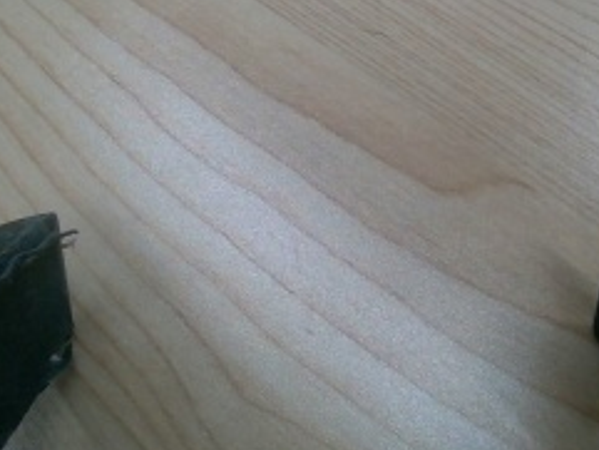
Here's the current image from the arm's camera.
From the lens, pixel (229, 145) is about 4 inches away.
Of the pair pixel (423, 374) and pixel (98, 26), the one farther out is pixel (98, 26).
The z-distance from the camera to pixel (572, 416) is 4 inches.
Taking depth into account, pixel (98, 26) and pixel (572, 416) are 5 inches apart.
